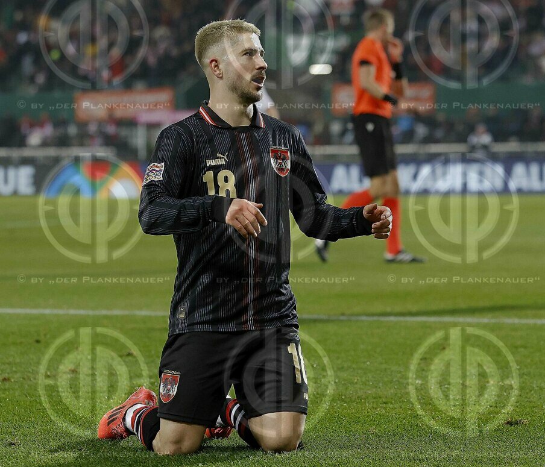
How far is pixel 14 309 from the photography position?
1442 cm

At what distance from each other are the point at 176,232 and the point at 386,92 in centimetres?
1380

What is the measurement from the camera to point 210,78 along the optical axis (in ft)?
23.5

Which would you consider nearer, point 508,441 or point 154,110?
point 508,441

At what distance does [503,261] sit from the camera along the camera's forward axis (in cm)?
2034

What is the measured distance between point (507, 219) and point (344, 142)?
1468 cm

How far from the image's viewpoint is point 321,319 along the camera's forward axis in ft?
43.3

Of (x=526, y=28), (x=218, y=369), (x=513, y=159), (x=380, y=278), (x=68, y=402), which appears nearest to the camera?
(x=218, y=369)

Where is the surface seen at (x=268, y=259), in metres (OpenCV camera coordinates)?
(-0.01, 0.09, 7.01)

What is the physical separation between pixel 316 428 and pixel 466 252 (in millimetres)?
15181

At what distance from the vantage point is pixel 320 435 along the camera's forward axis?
7295 mm

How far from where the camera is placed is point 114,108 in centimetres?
5281

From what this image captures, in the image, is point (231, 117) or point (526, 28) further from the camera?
point (526, 28)

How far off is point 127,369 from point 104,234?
1821cm

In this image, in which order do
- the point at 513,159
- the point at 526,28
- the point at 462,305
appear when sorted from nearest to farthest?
the point at 462,305 → the point at 513,159 → the point at 526,28

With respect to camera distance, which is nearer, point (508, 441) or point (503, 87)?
point (508, 441)

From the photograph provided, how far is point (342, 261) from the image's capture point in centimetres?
2058

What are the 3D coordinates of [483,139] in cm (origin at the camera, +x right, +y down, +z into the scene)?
(475, -211, 4394)

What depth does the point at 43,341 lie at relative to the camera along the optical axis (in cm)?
1170

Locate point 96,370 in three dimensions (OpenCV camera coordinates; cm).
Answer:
(-89, 70, 997)

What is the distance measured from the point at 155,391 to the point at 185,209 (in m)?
2.78

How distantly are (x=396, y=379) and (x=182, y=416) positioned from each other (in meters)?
2.96

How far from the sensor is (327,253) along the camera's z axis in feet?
70.3
